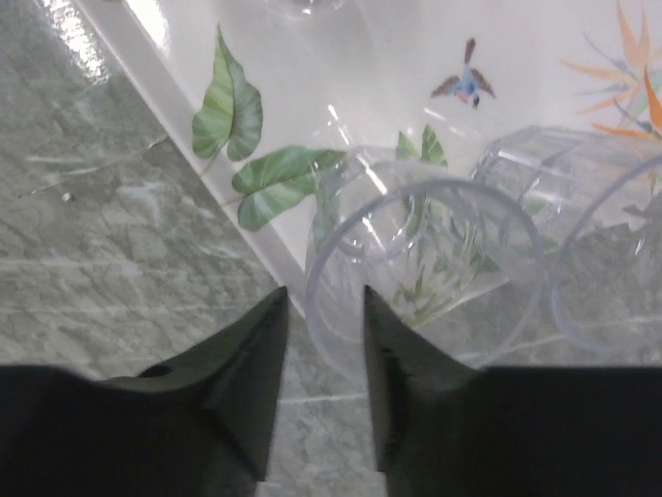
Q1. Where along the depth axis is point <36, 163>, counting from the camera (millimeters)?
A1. 188

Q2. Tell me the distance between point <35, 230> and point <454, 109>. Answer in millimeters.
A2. 216

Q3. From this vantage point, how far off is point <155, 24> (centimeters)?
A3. 16.8

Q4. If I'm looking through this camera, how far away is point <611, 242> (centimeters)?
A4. 26.1

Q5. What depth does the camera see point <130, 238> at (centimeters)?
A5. 20.9

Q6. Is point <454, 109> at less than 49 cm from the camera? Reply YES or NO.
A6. YES

